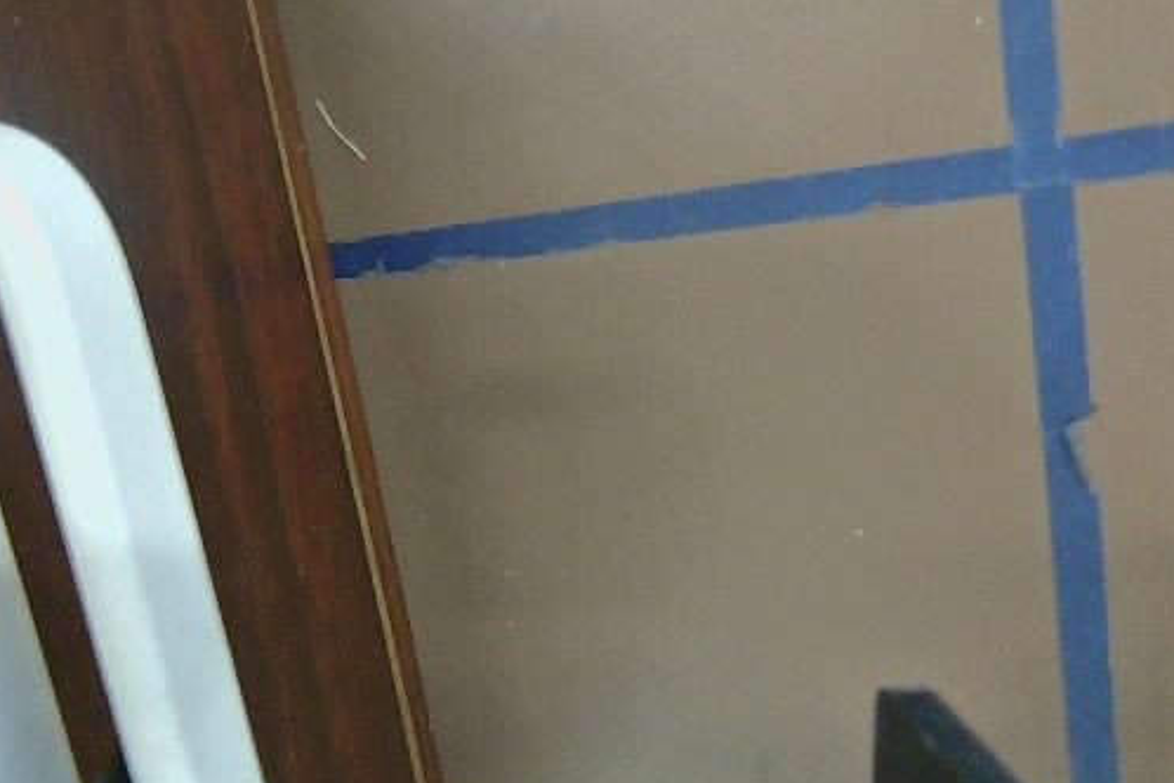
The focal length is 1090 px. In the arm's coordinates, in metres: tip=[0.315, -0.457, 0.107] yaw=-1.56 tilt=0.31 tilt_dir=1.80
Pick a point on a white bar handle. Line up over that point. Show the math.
White bar handle: at (27, 211)
Going straight down, the gripper lands at: (639, 493)
Error right in the picture ≈ -0.048 m
Error up in the picture ≈ 0.077 m
Picture right, in the arm's axes = (cos(yaw), sin(yaw)) = (cos(-1.56), sin(-1.56)) = (0.011, -1.000)
Picture up, in the arm's axes = (-sin(yaw), cos(yaw)) = (1.000, 0.011)
Move = error right * picture right + error up * picture up = -0.048 * (0.011, -1.000) + 0.077 * (1.000, 0.011) = (0.076, 0.049) m
Goal = tip + move = (0.315, -0.457) + (0.076, 0.049) = (0.391, -0.408) m
Distance to move = sqrt(0.076^2 + 0.049^2) = 0.090 m
Lined up before the move (within 0.02 m)? 0.090 >= 0.02, so no
